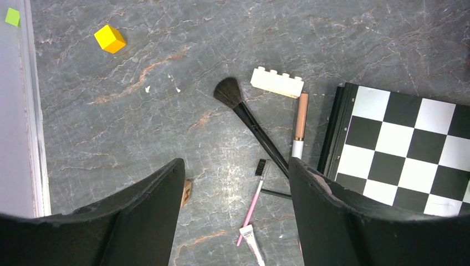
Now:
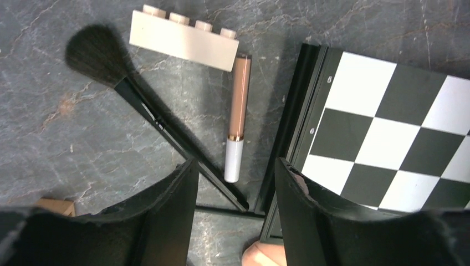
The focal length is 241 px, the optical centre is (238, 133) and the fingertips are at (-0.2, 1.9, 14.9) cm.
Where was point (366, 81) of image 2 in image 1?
[374, 101]
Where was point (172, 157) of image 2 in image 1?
[257, 153]
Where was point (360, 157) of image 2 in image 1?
[378, 147]
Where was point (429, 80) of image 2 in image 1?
[412, 100]
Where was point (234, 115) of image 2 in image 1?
[298, 125]
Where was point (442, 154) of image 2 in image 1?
[434, 147]
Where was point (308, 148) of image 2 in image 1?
[344, 140]
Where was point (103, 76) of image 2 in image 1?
[230, 101]
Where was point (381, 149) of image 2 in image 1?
[391, 142]
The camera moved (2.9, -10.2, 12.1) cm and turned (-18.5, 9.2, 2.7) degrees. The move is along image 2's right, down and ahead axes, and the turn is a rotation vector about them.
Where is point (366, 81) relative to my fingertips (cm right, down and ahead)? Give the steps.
In image 1: (374, 101)
Lens distortion: small
With the camera's turn undone = (374, 101) rotated by (18.5, -9.2, -2.7) degrees = (334, 15)
Parallax in y = 15 - 81 = -66 px
Pixels from centre = 15 - 133 = -118 px
Depth = (focal length × move down - pixels from centre × move ahead) / parallax = (241 × (-10.2) - (-118) × 12.1) / (-66) = (-2458.2 - (-1427.8)) / (-66) = -1030.4 / (-66) = 15.6 cm
Right of the camera = (x - centre x) × depth / focal length = (366 - 238) × 15.6 / 241 = 8.3 cm
Down from the camera = (y - centre y) × depth / focal length = (81 - 133) × 15.6 / 241 = -3.4 cm
Offset = (right, down, depth) - fingertips = (8.3, -3.4, 15.6) - (-0.2, 1.9, 14.9) = (8.5, -5.3, 0.7) cm
Is that point where the fingertips would close? no
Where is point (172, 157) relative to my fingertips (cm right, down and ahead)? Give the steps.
In image 1: (257, 153)
Lens distortion: small
With the camera's turn undone = (257, 153) rotated by (18.5, -9.2, -2.7) degrees = (217, 74)
Parallax in y = 74 - 157 = -83 px
Pixels from centre = 74 - 133 = -59 px
Depth = (focal length × move down - pixels from centre × move ahead) / parallax = (241 × (-10.2) - (-59) × 12.1) / (-83) = (-2458.2 - (-713.9)) / (-83) = -1744.3 / (-83) = 21.0 cm
Right of the camera = (x - centre x) × depth / focal length = (172 - 238) × 21.0 / 241 = -5.8 cm
Down from the camera = (y - centre y) × depth / focal length = (157 - 133) × 21.0 / 241 = 2.1 cm
Offset = (right, down, depth) - fingertips = (-5.8, 2.1, 21.0) - (-0.2, 1.9, 14.9) = (-5.6, 0.2, 6.1) cm
Is that point where the fingertips would close? no
